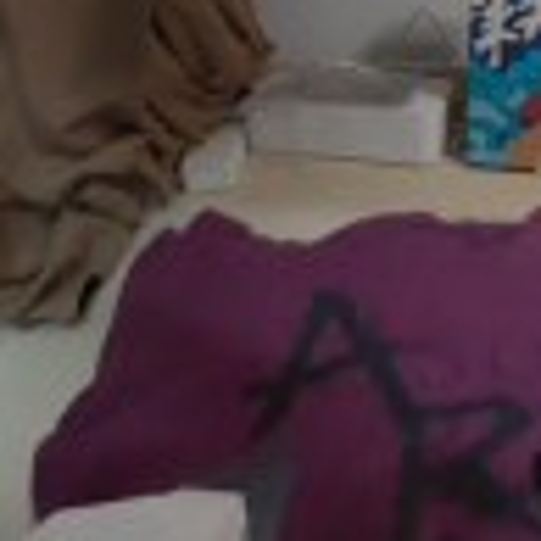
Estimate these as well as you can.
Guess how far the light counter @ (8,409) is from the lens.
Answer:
29.1 cm
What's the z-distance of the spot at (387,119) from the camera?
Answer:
41.3 cm
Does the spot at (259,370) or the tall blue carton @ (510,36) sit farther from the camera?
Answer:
the tall blue carton @ (510,36)
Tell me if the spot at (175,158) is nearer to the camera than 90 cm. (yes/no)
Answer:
yes
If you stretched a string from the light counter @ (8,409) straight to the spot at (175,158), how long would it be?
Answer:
27.2 cm
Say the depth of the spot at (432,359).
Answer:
25.2 cm
